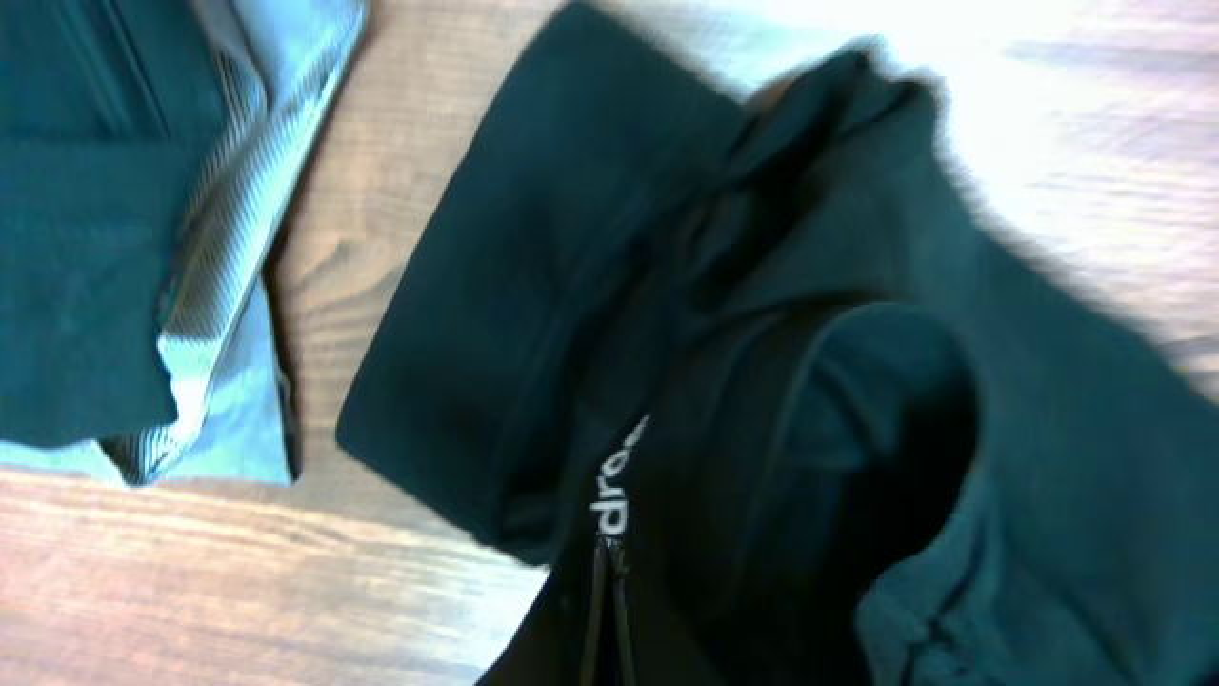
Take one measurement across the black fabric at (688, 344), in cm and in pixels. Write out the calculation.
True span ≈ 28.3 cm
Opposite edges: (374, 344), (1145, 344)
Span in pixels = 1145 - 374 = 771 px
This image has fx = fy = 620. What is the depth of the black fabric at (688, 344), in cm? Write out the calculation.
Depth = focal length * true span / span in pixels = 620 * 28.3 / 771 = 22.8 cm
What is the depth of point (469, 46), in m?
0.219
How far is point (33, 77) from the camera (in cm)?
13.7
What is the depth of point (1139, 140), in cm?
20.8
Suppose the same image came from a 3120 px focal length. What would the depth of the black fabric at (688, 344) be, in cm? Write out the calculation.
Depth = focal length * true span / span in pixels = 3120 * 28.3 / 771 = 114.5 cm
